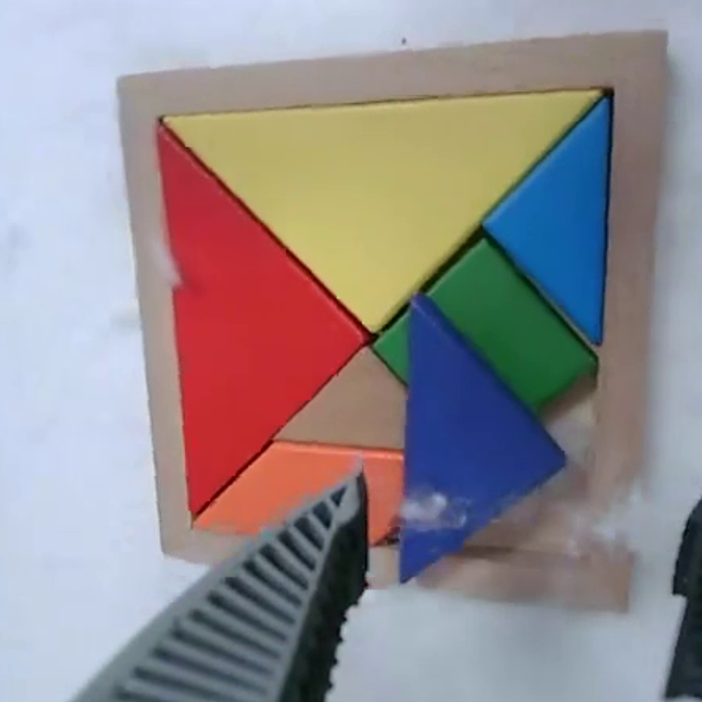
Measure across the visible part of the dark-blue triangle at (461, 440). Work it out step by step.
True span ~ 3.4 cm
Edges: (404, 438), (559, 446)
Apparent span = sqrt((559 - 404)**2 + (446 - 438)**2) = 155 px
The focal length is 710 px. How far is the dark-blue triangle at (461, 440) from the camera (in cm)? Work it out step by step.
Distance = focal length * true span / apparent span = 710 * 3.4 / 155 = 15.6 cm
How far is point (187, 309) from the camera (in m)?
0.18
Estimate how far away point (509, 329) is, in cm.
15.5
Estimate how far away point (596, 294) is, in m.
0.15
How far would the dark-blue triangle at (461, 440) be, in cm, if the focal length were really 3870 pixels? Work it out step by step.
Distance = focal length * true span / apparent span = 3870 * 3.4 / 155 = 84.9 cm
